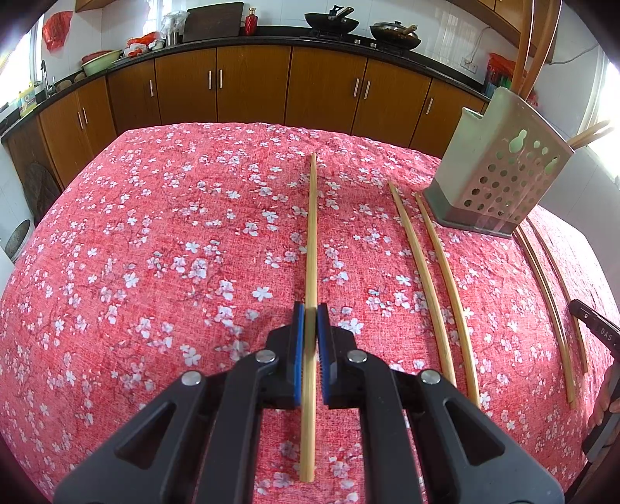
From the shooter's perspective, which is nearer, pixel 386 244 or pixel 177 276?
pixel 177 276

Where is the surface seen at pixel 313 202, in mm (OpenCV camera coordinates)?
(3, -40, 188)

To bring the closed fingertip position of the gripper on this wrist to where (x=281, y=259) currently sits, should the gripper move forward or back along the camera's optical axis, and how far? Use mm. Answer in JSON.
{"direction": "forward", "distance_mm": 22}

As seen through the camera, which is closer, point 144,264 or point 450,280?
point 144,264

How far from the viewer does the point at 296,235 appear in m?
0.17

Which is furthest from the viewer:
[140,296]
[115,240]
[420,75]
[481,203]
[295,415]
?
[420,75]

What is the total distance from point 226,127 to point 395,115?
120.5 cm

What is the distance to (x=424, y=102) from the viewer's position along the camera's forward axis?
3.394 ft

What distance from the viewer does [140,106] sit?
3.111 ft

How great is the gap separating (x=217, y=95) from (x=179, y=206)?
122.1 centimetres

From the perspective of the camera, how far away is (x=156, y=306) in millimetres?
118

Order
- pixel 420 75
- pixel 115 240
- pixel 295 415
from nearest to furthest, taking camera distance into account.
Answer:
pixel 295 415
pixel 115 240
pixel 420 75

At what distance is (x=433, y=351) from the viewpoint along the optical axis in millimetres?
124

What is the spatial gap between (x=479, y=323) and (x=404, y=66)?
131.4 centimetres

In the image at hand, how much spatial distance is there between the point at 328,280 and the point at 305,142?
18.8 centimetres

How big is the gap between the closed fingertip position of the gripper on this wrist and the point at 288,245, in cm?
5.3

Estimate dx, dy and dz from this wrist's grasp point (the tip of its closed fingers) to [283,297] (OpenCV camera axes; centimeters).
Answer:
(-1.5, -0.9, 0.6)

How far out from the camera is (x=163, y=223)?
0.517 feet

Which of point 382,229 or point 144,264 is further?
point 382,229

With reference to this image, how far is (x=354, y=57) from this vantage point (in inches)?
34.33

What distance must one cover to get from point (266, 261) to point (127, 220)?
0.424 ft

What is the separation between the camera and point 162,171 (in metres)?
0.20

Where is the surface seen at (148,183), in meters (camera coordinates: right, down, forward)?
(-0.156, -0.068, 0.187)

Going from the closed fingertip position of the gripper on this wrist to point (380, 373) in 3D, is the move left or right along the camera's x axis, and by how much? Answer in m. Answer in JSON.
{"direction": "right", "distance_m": 0.023}

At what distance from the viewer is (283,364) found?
77 mm

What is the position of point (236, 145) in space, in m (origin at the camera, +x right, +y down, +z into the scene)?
(-0.082, -0.121, 0.240)

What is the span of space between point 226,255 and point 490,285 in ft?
0.71
